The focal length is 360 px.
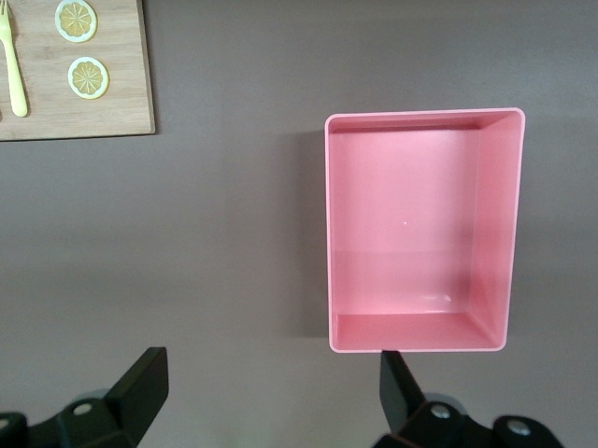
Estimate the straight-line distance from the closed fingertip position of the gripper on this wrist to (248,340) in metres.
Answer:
0.479

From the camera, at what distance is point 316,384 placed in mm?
627

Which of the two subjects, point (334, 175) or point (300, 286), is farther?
point (300, 286)

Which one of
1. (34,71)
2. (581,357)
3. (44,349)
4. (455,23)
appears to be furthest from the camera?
(44,349)

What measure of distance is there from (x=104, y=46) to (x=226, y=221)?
0.312 metres

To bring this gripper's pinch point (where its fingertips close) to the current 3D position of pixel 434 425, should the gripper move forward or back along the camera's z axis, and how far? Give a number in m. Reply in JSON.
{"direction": "back", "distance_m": 0.066}

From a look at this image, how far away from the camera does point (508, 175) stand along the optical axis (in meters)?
0.461

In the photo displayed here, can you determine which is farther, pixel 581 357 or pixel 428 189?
pixel 581 357

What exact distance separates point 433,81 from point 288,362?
50.3cm

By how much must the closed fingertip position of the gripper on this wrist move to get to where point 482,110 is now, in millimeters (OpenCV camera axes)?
(229, -199, 269)

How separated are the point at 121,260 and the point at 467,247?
563 millimetres

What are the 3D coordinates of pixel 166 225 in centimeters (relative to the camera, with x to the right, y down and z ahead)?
(-21.8, 0.0, 58.4)

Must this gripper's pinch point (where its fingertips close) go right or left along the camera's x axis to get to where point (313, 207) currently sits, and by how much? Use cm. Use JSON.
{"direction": "right", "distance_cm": 3.0}

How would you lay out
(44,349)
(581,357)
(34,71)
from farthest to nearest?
(44,349) > (581,357) > (34,71)

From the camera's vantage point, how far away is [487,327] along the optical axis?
0.530 metres

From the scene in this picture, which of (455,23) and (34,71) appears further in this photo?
(34,71)

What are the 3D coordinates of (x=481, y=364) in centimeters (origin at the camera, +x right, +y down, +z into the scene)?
(30.3, 23.4, 60.3)

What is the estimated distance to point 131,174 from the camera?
57.0 centimetres

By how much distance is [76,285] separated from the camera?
24.13 inches

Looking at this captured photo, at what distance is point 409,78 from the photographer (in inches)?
20.49

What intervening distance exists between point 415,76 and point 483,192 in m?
0.198

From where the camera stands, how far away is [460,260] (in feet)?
1.866

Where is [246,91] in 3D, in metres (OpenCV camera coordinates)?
(-0.082, -0.200, 0.536)

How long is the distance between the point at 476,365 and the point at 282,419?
34.9 cm

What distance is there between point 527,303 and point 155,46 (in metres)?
0.701

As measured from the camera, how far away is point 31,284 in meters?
0.617

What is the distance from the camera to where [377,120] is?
48.1 centimetres
